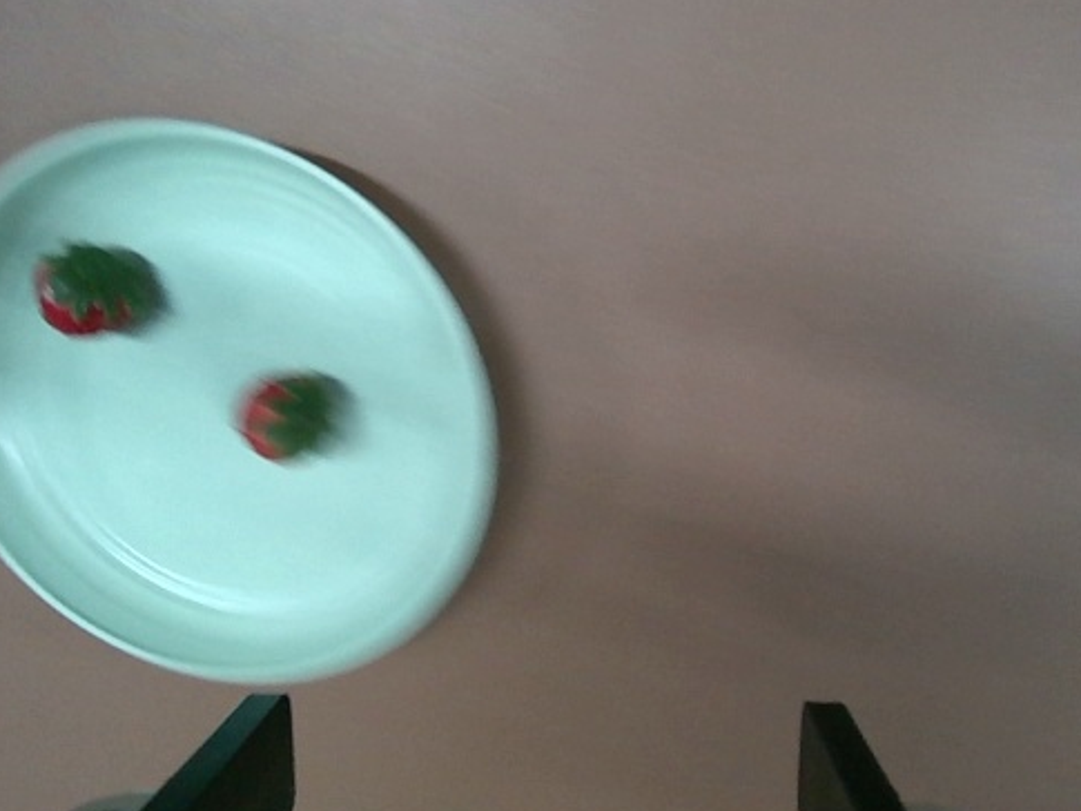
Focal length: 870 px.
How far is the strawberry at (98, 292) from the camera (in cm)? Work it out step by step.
Physical size: about 2.8 cm
Edge pixels: (93, 245), (102, 329)
Size in pixels = sqrt((102 - 93)^2 + (329 - 245)^2) = 84 px
Depth = focal length * physical size / size in pixels = 870 * 2.8 / 84 = 29.0 cm
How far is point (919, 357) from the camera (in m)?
0.29
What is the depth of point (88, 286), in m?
0.28
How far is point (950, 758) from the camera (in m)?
0.34
